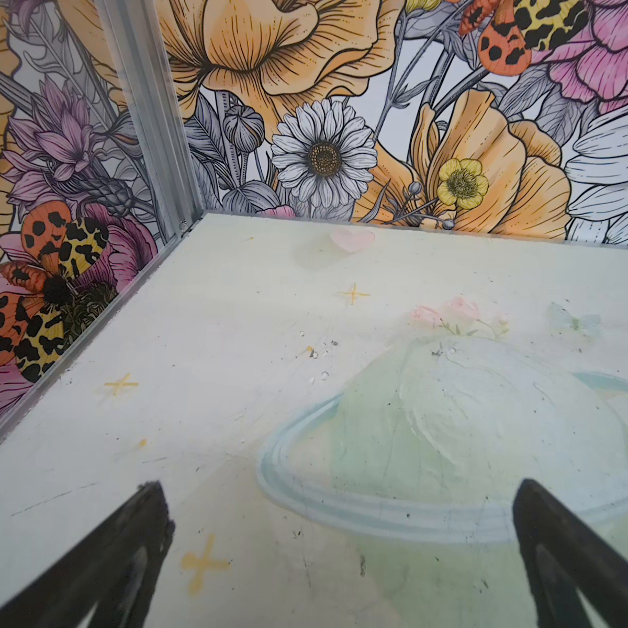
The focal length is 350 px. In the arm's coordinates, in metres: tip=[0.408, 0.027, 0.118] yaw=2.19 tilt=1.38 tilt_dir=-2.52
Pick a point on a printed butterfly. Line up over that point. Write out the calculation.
Printed butterfly: pixel (21, 321)
Where the gripper would land: (339, 625)
Error right in the picture ≈ -0.266 m
Error up in the picture ≈ 0.185 m
Picture right, in the arm's axes = (cos(yaw), sin(yaw)) = (cos(2.19), sin(2.19)) = (-0.580, 0.814)
Picture up, in the arm's axes = (-sin(yaw), cos(yaw)) = (-0.814, -0.580)
Move = error right · picture right + error up · picture up = -0.266 · (-0.580, 0.814) + 0.185 · (-0.814, -0.580) = (0.004, -0.324) m
Target = tip + move = (0.408, 0.027) + (0.004, -0.324) = (0.412, -0.297) m
Distance to move = √(0.004² + (-0.324)²) = 0.324 m
Lined up before the move (within 0.02 m)? 0.324 ≥ 0.02, so no
